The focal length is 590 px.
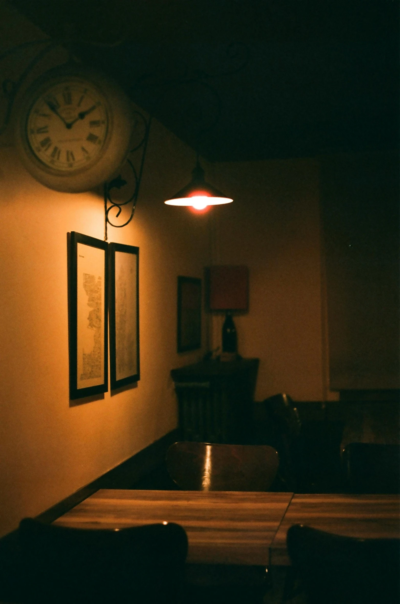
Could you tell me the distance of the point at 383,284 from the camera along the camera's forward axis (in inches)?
205

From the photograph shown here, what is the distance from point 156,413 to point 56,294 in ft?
5.22

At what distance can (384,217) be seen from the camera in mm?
5223

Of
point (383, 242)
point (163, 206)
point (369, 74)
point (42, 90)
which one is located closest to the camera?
point (42, 90)

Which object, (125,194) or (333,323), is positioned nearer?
(125,194)

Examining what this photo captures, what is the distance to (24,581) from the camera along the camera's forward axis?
1419mm

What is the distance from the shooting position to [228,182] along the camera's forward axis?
559 cm

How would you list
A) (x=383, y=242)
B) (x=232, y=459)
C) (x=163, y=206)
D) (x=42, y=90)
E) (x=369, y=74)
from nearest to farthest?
(x=42, y=90) → (x=232, y=459) → (x=369, y=74) → (x=163, y=206) → (x=383, y=242)

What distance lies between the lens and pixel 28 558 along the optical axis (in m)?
1.38

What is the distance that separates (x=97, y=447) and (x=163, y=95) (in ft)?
5.75

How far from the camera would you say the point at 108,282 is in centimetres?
316

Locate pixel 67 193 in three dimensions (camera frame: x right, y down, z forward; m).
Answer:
(-0.59, -0.48, 2.62)

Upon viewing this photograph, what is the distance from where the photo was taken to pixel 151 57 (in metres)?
3.11

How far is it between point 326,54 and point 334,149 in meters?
2.09

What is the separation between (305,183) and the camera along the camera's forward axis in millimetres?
5438

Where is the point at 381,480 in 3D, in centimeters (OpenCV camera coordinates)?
(70, 68, 226)

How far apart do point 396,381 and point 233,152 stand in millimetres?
2473

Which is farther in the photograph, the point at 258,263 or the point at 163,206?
the point at 258,263

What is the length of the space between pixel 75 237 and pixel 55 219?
0.15 m

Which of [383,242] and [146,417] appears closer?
[146,417]

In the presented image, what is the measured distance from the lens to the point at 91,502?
7.17 ft

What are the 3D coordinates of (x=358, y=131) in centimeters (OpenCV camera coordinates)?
(127, -137, 473)

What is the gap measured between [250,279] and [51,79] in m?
3.79
